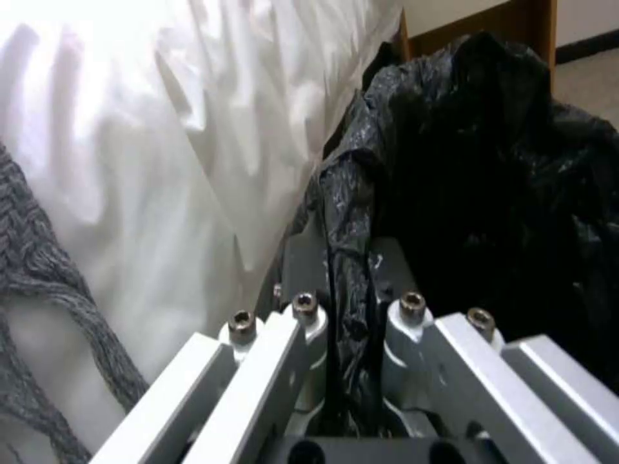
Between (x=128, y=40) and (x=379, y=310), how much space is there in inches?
8.19

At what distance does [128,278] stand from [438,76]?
0.606ft

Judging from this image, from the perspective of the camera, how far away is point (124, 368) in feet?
0.539

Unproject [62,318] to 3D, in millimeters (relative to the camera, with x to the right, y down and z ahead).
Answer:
(-121, 32, 153)

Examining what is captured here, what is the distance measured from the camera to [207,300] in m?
0.215

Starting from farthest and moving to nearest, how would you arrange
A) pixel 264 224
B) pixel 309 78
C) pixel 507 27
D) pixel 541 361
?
pixel 507 27, pixel 309 78, pixel 264 224, pixel 541 361

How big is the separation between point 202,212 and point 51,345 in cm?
10.1

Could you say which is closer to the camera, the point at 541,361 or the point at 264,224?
the point at 541,361

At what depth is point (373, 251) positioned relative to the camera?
121 mm

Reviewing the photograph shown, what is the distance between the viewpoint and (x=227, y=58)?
10.88 inches

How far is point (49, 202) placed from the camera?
0.155m

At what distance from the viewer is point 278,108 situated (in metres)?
0.325

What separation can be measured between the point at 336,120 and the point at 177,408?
0.493 meters

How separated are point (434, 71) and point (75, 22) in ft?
0.670

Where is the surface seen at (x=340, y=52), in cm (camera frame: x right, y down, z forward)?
(5.0, -21.1, 49.5)

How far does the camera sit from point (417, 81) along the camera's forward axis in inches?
5.95

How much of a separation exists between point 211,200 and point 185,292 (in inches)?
2.14

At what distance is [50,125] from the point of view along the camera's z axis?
6.38 inches

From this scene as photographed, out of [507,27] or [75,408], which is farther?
[507,27]

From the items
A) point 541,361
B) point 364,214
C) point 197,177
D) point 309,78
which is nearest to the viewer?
point 541,361

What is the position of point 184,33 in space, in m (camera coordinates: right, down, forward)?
(-0.097, -0.116, 0.244)

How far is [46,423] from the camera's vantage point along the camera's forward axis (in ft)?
0.466

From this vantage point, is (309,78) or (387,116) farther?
(309,78)
